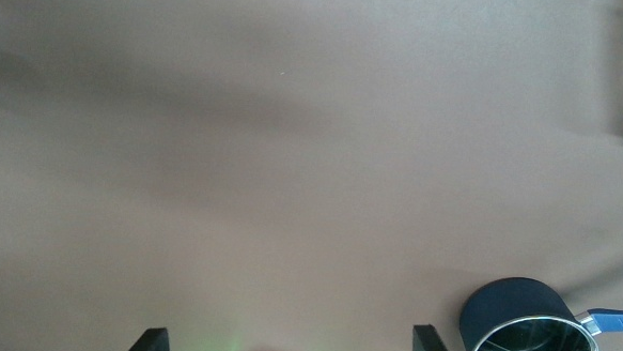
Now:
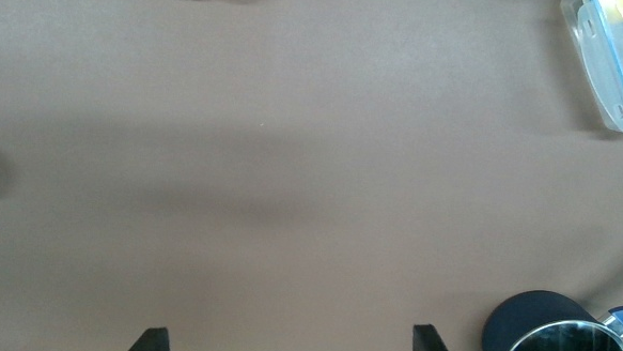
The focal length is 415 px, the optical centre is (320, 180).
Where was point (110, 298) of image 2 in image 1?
[104, 220]
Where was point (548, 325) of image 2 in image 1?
[530, 318]
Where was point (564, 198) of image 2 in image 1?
[576, 198]
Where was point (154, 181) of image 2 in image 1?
[159, 112]
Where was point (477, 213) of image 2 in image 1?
[486, 198]
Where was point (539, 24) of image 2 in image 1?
[607, 12]
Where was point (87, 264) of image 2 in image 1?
[82, 185]
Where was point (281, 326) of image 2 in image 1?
[272, 272]
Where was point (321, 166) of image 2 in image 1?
[338, 126]
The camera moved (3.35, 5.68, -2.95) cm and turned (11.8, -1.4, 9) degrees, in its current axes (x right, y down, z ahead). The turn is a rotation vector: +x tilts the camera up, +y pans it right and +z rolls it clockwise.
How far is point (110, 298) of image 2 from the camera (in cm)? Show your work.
In image 1: (104, 220)
Lens distortion: small
With the camera's turn undone = (104, 220) rotated by (-11.8, 1.4, -9) degrees = (122, 342)
Parallax in y = 342 - 298 = 44 px
Pixels from centre = 342 - 180 = 162 px
Depth = (focal length * move down - pixels from centre * move ahead) / parallax = (415 * 5.68 - 162 * (-2.95)) / 44 = (2357.2 - (-477.9)) / 44 = 2835.1 / 44 = 64.4 cm
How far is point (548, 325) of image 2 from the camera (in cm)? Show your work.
In image 1: (530, 318)
Lens distortion: small
With the camera's turn undone = (530, 318) rotated by (-11.8, 1.4, -9) degrees = (591, 383)
Parallax in y = 383 - 325 = 58 px
Pixels from centre = 383 - 180 = 203 px
Depth = (focal length * move down - pixels from centre * move ahead) / parallax = (415 * 5.68 - 203 * (-2.95)) / 58 = (2357.2 - (-598.85)) / 58 = 2956.05 / 58 = 51.0 cm
